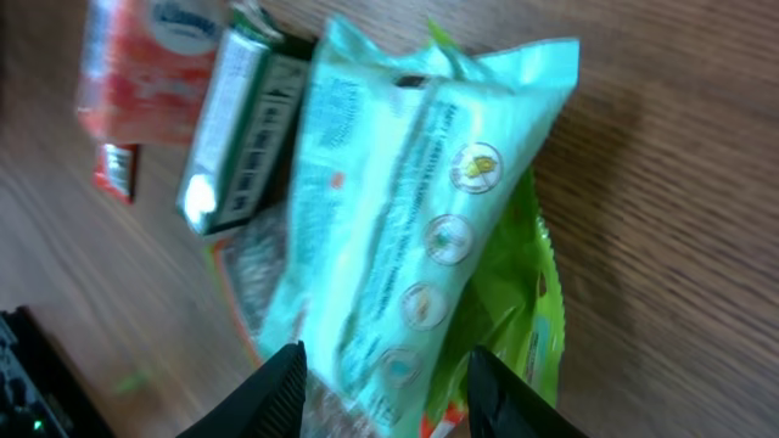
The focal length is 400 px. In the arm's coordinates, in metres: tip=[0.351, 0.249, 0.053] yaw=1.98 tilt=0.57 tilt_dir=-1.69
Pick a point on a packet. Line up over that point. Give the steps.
Packet: pixel (261, 72)
Going straight down, the gripper lands at: (408, 341)
Error right in the image ≈ -0.076 m
Error up in the image ≈ 0.080 m
Image right, in the arm's axes = (cos(yaw), sin(yaw)) = (cos(1.98), sin(1.98)) = (-0.398, 0.917)
Image up, in the arm's axes = (-sin(yaw), cos(yaw)) = (-0.917, -0.398)
Move = error right × image right + error up × image up = -0.076 × (-0.398, 0.917) + 0.080 × (-0.917, -0.398) = (-0.043, -0.102) m
Goal = tip + move = (0.351, 0.249) + (-0.043, -0.102) = (0.308, 0.147) m
Length of the move = √((-0.043)² + (-0.102)²) = 0.111 m
Lined up before the move (within 0.02 m)? 0.111 ≥ 0.02, so no
